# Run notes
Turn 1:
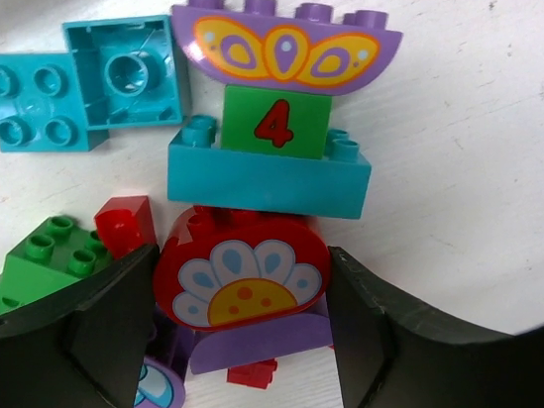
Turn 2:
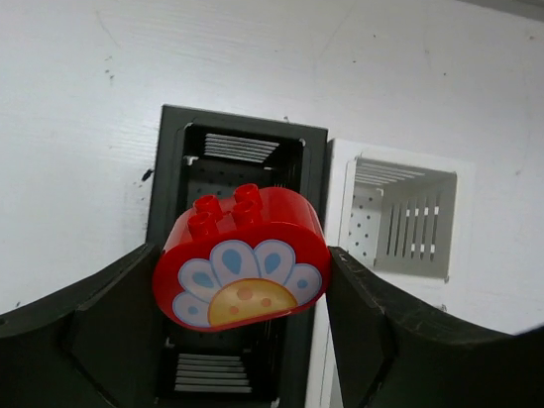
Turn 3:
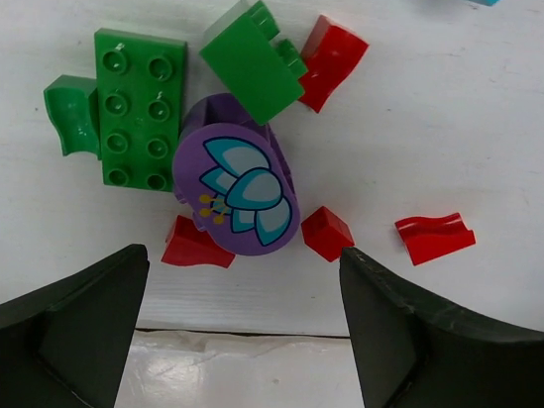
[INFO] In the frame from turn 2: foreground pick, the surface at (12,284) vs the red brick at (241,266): the red brick at (241,266)
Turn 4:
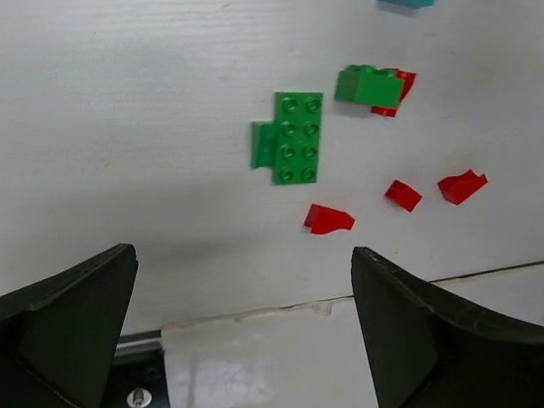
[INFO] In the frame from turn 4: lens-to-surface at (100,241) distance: 0.263 metres
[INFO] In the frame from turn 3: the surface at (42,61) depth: 0.145 metres
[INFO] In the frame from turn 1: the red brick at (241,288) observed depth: 0.135 metres
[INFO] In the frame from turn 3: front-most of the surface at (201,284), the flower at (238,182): the flower at (238,182)
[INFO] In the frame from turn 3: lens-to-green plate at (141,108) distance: 0.150 metres
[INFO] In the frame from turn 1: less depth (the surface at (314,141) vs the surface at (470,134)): the surface at (314,141)
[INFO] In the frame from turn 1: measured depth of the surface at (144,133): 0.147 metres
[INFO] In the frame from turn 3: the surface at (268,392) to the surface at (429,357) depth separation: 0.212 metres
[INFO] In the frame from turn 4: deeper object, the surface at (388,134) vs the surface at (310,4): the surface at (388,134)
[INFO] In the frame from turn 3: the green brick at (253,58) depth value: 0.122 metres
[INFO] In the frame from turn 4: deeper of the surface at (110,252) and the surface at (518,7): the surface at (518,7)
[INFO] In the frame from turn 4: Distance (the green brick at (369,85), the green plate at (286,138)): 0.062 metres
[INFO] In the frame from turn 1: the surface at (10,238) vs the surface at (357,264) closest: the surface at (357,264)
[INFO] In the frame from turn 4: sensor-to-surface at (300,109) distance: 0.263 metres
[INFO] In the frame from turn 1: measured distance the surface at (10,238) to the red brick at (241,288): 0.107 metres
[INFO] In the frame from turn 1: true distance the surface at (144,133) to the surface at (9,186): 0.062 metres
